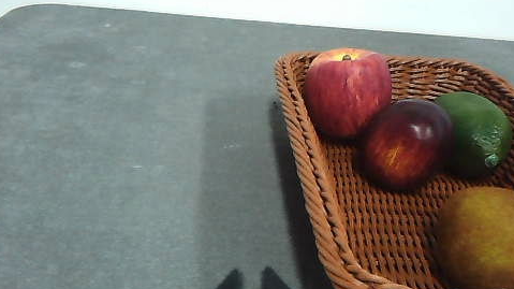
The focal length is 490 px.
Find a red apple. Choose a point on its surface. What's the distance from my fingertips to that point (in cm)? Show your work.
Where the fingertips would meet: at (256, 283), depth ~ 12.3 cm
Red apple: at (347, 90), depth ~ 36.4 cm
Ahead = object depth - fingertip depth = 36.4 - 12.3 = 24.1 cm
Right of the fingertips ~ 6.9 cm
Down from the fingertips ~ -8.6 cm
Straight-line distance = sqrt(ahead**2 + right**2 + down**2) = sqrt(24.1**2 + 6.9**2 + (-8.6)**2) = 26.5 cm
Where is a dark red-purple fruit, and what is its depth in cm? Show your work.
Location: (406, 144)
Edges: (371, 179), (442, 108)
Size in the image = sqrt((442 - 371)**2 + (179 - 108)**2) = 100 px
Physical size ~ 6.7 cm
Depth = focal length * physical size / size in the image = 490 * 6.7 / 100 = 32.8 cm
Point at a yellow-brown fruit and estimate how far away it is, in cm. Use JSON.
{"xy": [497, 240], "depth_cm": 24.8}
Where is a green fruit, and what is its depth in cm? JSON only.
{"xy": [474, 130], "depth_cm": 34.4}
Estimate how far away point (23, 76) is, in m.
0.47
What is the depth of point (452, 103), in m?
0.37
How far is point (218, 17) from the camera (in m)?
0.70
